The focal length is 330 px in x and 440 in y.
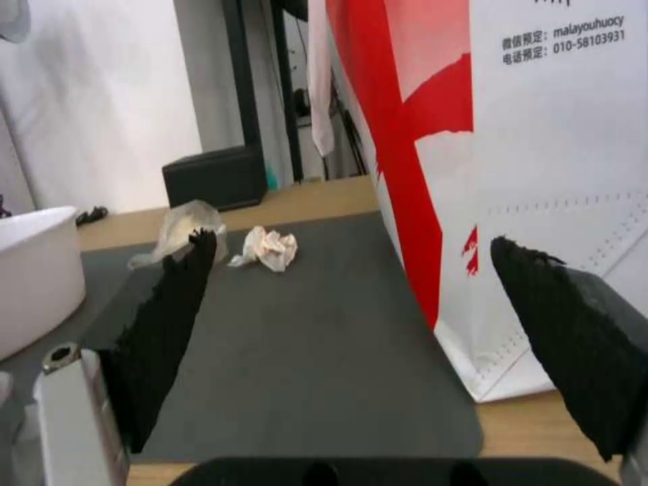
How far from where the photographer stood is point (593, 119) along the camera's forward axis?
0.580 feet

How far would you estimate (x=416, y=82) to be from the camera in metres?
0.203

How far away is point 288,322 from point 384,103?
188 mm

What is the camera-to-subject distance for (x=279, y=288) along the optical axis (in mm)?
394

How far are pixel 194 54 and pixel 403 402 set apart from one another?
86.9 cm

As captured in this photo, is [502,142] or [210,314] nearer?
[502,142]

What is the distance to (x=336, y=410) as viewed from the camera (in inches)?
9.46

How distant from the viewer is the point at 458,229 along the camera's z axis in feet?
0.661

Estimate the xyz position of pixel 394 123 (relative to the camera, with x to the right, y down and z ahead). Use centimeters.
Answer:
(4.8, -6.2, 22.7)

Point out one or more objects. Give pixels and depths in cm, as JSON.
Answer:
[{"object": "bag", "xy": [539, 168], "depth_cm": 18.5}]

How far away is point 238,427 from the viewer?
9.45 inches

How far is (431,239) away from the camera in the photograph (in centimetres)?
22.2

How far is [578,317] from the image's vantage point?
84mm

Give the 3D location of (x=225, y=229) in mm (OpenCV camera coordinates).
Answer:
(-153, -15, 502)

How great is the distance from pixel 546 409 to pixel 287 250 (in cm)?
31.8

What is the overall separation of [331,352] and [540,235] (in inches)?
6.87

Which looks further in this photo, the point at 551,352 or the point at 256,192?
the point at 256,192
